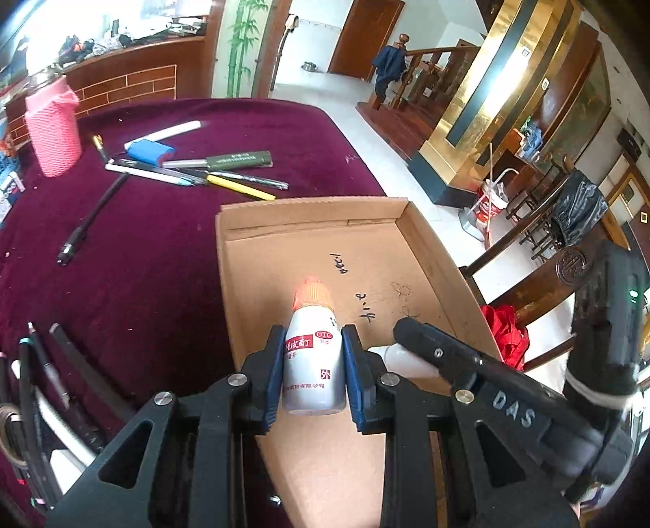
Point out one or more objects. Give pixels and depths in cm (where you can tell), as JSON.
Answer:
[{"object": "open cardboard box", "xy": [431, 252], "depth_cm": 24.6}, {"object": "orange cap", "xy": [313, 296], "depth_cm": 12.3}, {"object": "pink knitted holder", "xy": [53, 126]}, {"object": "maroon table", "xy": [142, 264], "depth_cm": 18.9}]

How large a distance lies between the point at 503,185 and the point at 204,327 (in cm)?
256.3

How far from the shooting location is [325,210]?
0.237m

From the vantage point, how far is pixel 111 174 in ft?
0.760

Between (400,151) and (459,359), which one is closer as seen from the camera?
(459,359)

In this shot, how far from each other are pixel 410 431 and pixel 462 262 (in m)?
1.830

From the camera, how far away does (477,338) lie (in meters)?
0.196

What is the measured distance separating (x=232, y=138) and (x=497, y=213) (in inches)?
89.57

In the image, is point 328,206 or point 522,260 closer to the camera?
point 328,206

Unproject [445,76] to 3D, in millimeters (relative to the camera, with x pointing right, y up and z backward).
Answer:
(1773, 2529, -2243)

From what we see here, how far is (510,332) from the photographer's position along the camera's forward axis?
491 millimetres

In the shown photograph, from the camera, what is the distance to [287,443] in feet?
0.467

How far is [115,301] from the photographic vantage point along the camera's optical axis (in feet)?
0.535

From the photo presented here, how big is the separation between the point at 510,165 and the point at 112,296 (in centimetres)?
246.7

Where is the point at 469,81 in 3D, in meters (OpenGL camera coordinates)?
(1.174, 1.377, -1.198)

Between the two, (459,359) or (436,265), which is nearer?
(459,359)

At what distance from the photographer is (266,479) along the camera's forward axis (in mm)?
125

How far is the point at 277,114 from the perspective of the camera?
0.401 metres
